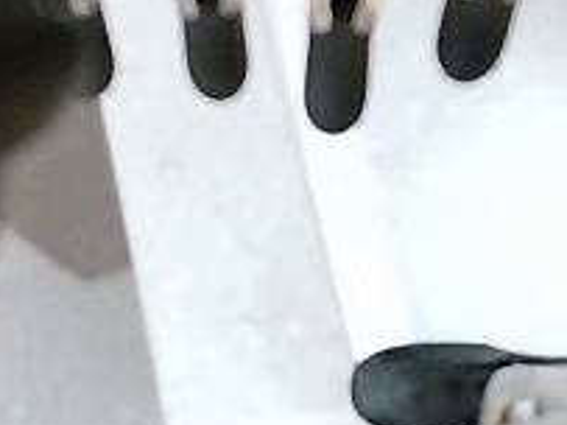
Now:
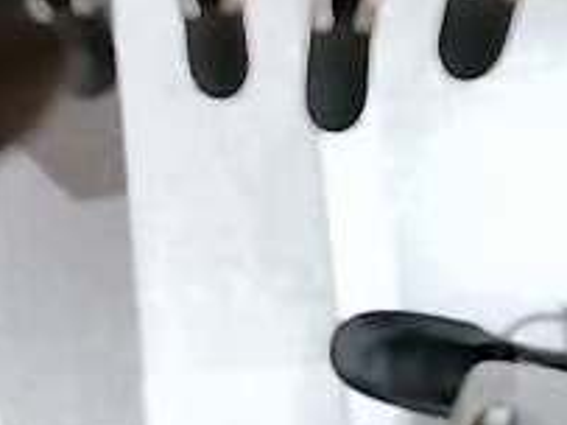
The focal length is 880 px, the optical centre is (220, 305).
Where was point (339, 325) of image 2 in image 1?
[356, 366]
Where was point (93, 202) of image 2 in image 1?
[100, 282]
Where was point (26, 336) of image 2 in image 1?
[49, 421]
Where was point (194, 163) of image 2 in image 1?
[191, 227]
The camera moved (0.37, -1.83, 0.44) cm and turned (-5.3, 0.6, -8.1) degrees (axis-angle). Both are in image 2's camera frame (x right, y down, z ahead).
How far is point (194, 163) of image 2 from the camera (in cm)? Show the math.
Match in image 1: (191, 227)
Lens distortion: small
Corrected for the turn = (191, 227) rotated by (5.3, -0.6, 8.1) degrees = (199, 140)
Shift in y = 140 - 163 = -23 px
Pixels from centre = 140 - 305 = -165 px
Depth = (focal length × move down - pixels from centre × move ahead) / shift = (880 × (-1.83) - (-165) × 0.44) / (-23) = (-1610.4 - (-72.6)) / (-23) = -1537.8 / (-23) = 66.9 cm
